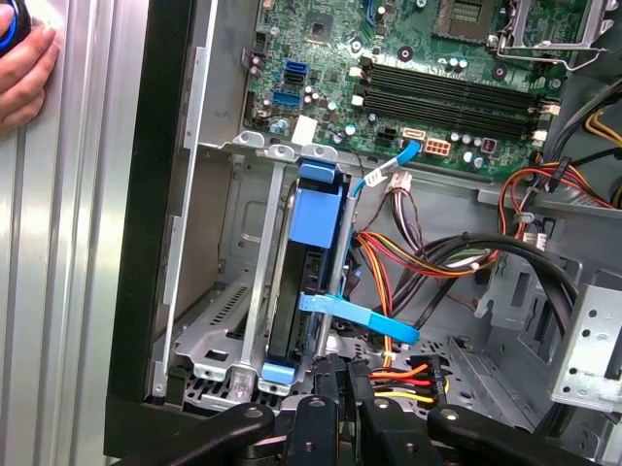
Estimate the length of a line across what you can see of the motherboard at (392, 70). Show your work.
Physical span ≈ 24.0 cm
Endpoints: (253, 46), (557, 99)
Span in pixels = sqrt((557 - 253)^2 + (99 - 46)^2) = 309 px
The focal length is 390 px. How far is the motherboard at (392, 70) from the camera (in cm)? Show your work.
Distance = focal length * physical span / span in pixels = 390 * 24.0 / 309 = 30.3 cm
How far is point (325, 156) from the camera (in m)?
0.181
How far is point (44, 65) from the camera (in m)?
0.324
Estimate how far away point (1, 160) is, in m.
0.356
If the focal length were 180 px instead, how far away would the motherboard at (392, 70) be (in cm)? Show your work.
Distance = focal length * physical span / span in pixels = 180 * 24.0 / 309 = 14.0 cm
